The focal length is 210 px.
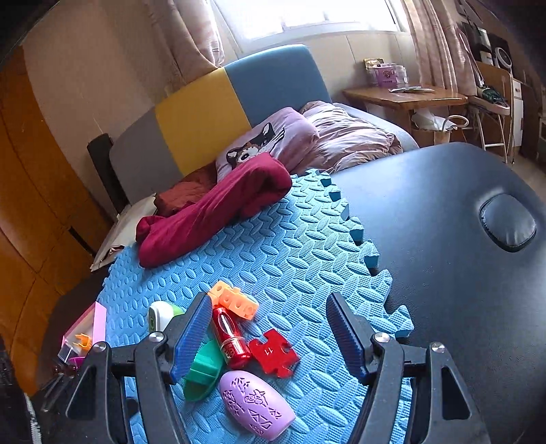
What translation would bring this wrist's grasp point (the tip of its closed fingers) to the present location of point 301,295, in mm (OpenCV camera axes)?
(34, 24, 83)

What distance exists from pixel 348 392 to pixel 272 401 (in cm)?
6.3

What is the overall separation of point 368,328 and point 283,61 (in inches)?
37.78

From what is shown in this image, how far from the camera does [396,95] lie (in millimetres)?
606

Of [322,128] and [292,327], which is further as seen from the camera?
[322,128]

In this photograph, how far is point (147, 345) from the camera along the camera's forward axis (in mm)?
65

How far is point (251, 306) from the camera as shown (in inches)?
8.04

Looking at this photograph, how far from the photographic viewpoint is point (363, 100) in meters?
0.735

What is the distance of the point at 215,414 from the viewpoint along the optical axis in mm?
144

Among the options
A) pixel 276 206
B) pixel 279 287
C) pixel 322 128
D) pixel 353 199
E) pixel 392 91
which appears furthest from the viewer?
pixel 392 91

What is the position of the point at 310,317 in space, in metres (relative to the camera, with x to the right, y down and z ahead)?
(0.041, 0.077, 0.191)

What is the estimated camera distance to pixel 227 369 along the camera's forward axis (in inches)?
6.96

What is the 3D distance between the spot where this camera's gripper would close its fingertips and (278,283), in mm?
106

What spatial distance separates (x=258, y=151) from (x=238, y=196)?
38.0cm

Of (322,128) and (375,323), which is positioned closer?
(375,323)

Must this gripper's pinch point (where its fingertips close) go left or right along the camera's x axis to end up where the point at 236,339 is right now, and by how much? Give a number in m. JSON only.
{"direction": "left", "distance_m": 0.031}

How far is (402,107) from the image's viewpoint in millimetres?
537

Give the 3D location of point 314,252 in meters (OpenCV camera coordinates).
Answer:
(0.055, 0.017, 0.246)

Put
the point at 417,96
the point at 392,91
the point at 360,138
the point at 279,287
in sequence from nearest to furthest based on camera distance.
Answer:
the point at 279,287
the point at 360,138
the point at 417,96
the point at 392,91

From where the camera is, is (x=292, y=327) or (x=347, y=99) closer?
(x=292, y=327)

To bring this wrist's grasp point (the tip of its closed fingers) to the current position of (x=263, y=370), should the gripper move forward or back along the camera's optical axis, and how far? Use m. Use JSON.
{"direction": "forward", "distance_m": 0.037}

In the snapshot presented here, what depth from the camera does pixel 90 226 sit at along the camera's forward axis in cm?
104.2

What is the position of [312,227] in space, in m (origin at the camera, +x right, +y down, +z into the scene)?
(0.059, -0.015, 0.277)

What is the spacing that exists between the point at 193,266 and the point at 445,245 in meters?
0.353

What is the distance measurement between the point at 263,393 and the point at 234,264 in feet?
0.586

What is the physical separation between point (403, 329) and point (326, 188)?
0.246 meters

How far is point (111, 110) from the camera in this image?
0.804 m
